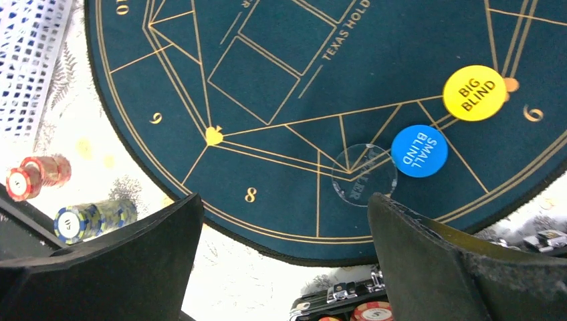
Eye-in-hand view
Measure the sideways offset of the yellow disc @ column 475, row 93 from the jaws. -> Right by 0.176 m
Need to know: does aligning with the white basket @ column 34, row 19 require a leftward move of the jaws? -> Yes
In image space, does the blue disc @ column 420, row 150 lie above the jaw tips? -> Yes
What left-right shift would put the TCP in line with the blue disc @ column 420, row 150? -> Right by 0.129 m
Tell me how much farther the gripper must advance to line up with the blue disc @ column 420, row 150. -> About 0.105 m
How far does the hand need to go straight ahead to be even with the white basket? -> About 0.277 m
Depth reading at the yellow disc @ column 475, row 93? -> About 0.264 m
